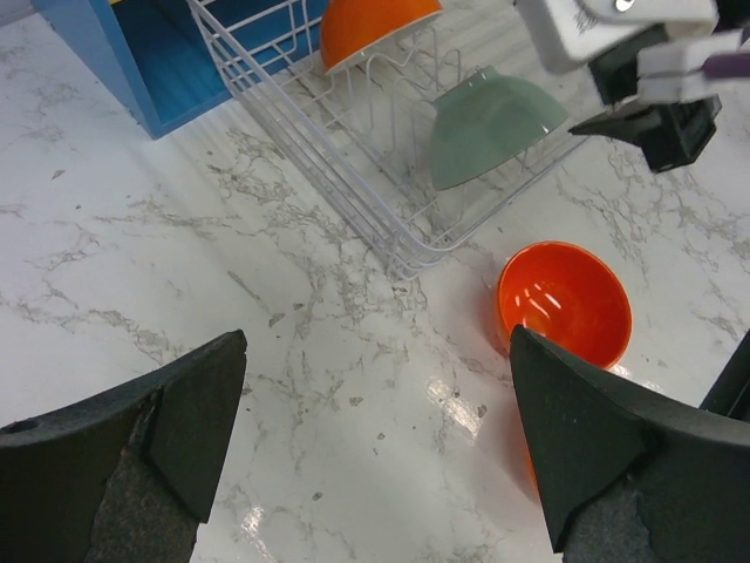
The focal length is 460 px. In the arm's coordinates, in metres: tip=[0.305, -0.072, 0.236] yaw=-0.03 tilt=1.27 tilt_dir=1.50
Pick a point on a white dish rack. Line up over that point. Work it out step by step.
White dish rack: at (355, 126)
Spot straight below the gripper: (347, 417)
Offset right in the picture ≈ 0.002 m
Offset up in the picture ≈ 0.278 m
Picture right, in the arm's axes = (cos(yaw), sin(yaw)) = (cos(-0.03), sin(-0.03)) = (1.000, -0.030)
Picture up, in the arm's axes = (-sin(yaw), cos(yaw)) = (0.030, 1.000)
Move = offset right × picture right + offset up × picture up = 0.002 × (1.000, -0.030) + 0.278 × (0.030, 1.000) = (0.010, 0.278) m
Goal = tip + move = (0.305, -0.072) + (0.010, 0.278) = (0.315, 0.206) m
Distance to move = √(0.010² + 0.278²) = 0.278 m
Already lined up (within 0.02 m)? 0.278 ≥ 0.02, so no
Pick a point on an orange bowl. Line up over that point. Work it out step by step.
Orange bowl: at (558, 292)
Spot straight below the gripper: (347, 417)
Offset right in the picture ≈ 0.178 m
Offset up in the picture ≈ 0.102 m
Picture right, in the arm's axes = (cos(yaw), sin(yaw)) = (cos(-0.03), sin(-0.03)) = (1.000, -0.030)
Picture up, in the arm's axes = (-sin(yaw), cos(yaw)) = (0.030, 1.000)
Move = offset right × picture right + offset up × picture up = 0.178 × (1.000, -0.030) + 0.102 × (0.030, 1.000) = (0.181, 0.097) m
Goal = tip + move = (0.305, -0.072) + (0.181, 0.097) = (0.486, 0.025) m
Distance to move = √(0.181² + 0.097²) = 0.205 m
Already lined up (within 0.02 m)? 0.205 ≥ 0.02, so no
